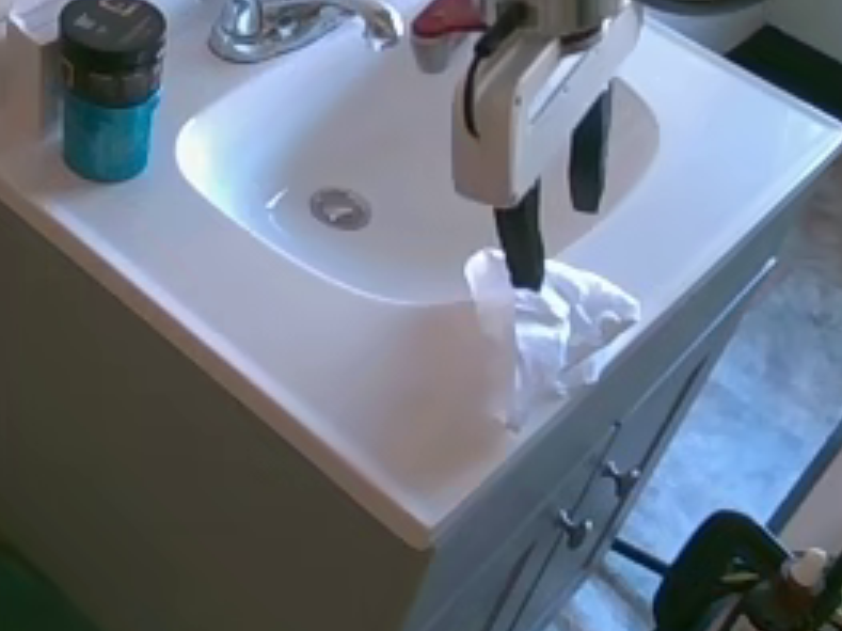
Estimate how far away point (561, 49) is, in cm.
69.4
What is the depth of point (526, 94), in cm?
66.9
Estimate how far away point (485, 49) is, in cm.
65.2
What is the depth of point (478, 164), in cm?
67.7
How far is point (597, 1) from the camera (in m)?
0.668
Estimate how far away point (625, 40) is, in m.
0.775
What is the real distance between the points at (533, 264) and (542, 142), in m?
0.093
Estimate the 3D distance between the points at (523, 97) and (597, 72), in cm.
10.4
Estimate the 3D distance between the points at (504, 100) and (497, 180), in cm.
4.5
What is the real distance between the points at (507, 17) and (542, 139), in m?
0.073
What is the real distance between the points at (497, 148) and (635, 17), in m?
0.179
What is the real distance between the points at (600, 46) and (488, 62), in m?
0.125
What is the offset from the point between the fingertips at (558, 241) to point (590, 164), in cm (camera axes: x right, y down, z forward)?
2.1, -4.9, 0.1
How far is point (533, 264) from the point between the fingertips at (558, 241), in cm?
5.6
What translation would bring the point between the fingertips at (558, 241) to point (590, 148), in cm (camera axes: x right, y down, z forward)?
1.9, -5.9, -0.7
